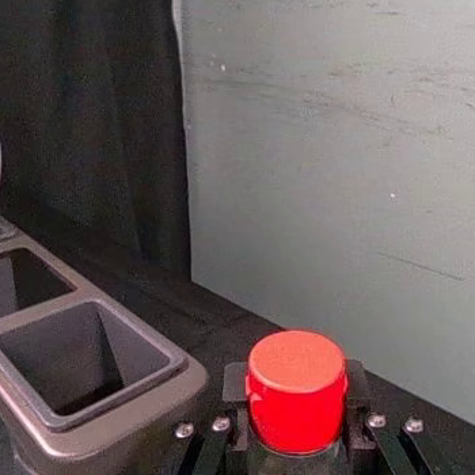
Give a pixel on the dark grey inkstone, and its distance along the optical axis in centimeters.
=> This photo doesn't show any dark grey inkstone.
Does the photo show a red cap? (Y/N)
=> Y
